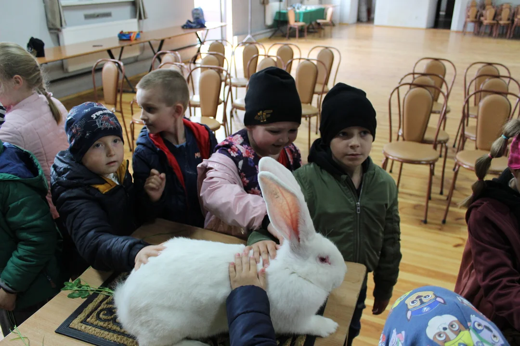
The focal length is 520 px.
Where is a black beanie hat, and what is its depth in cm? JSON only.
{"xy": [345, 111], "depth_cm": 167.0}
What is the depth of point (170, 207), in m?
1.926
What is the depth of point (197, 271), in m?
1.268
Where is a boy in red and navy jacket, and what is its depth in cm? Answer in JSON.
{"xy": [170, 148], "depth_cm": 195.6}
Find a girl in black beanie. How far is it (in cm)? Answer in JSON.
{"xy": [246, 152], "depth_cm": 179.6}
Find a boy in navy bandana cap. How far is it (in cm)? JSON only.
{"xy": [98, 191], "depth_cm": 162.0}
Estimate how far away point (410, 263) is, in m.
2.852
